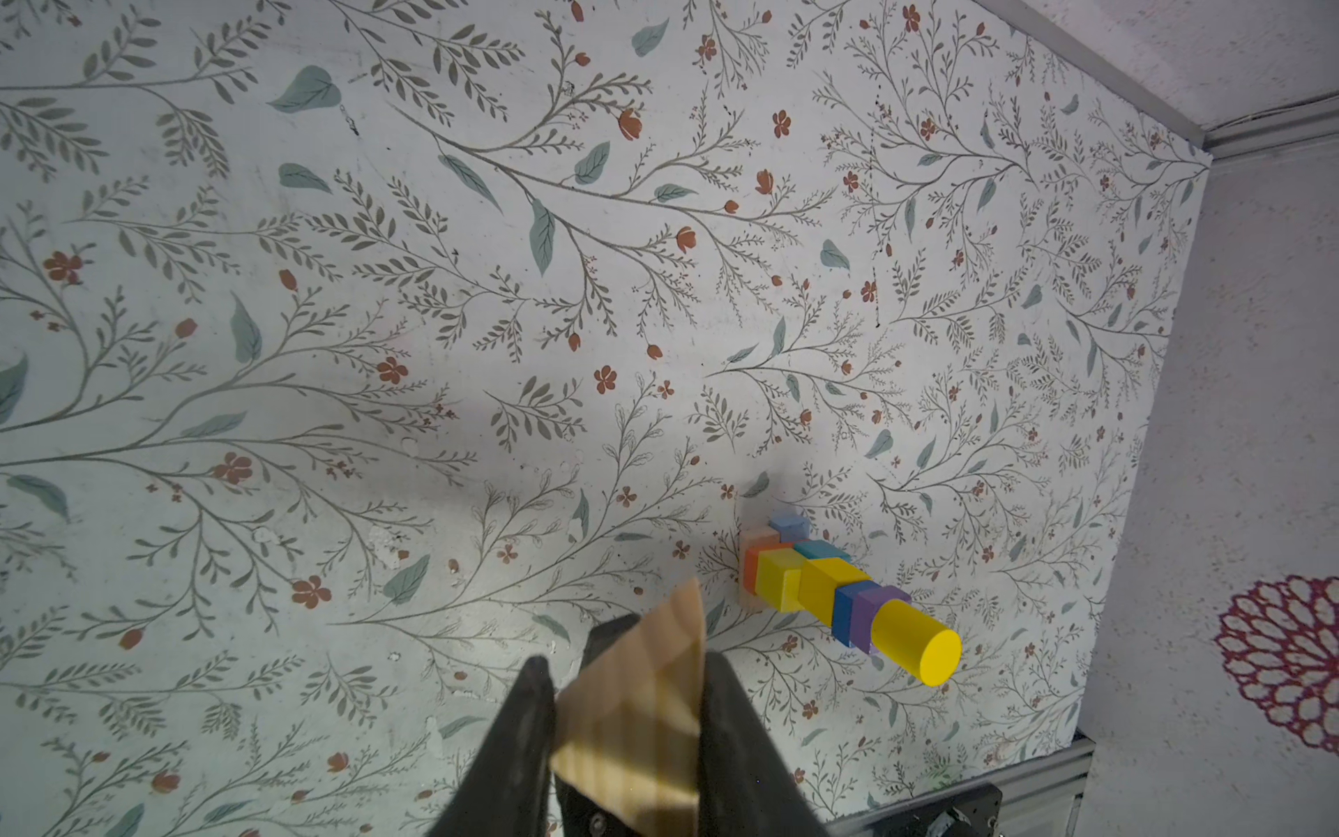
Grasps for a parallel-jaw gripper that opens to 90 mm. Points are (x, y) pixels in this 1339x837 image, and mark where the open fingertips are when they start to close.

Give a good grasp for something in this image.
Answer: [[877, 688], [907, 559]]

